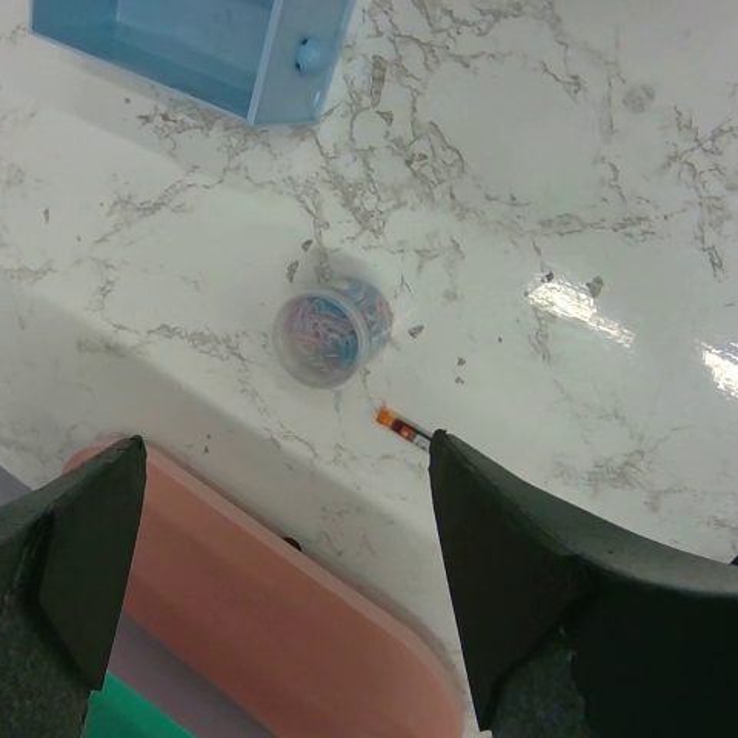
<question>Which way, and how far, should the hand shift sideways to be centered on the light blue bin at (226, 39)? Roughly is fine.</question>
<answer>4 centimeters left</answer>
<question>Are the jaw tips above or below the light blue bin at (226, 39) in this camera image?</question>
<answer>below</answer>
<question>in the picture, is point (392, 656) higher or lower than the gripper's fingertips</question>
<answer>lower</answer>
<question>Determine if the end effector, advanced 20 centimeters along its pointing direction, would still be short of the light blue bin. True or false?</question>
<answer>true</answer>
